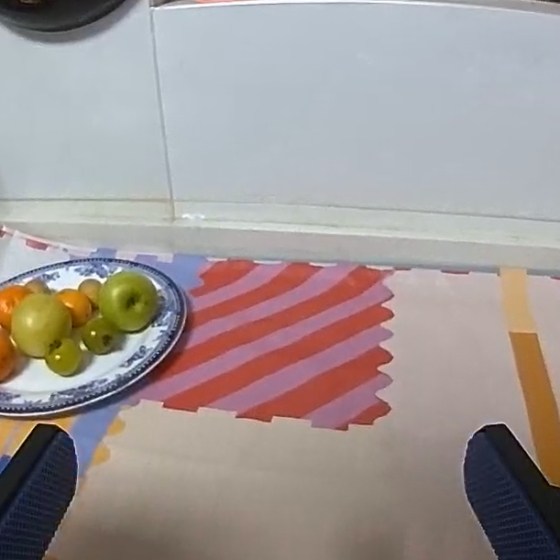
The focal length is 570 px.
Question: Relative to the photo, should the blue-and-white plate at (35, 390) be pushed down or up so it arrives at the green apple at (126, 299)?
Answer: Up.

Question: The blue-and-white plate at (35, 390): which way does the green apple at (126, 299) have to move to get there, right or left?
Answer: Left.

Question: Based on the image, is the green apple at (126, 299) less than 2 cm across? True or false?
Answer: False.

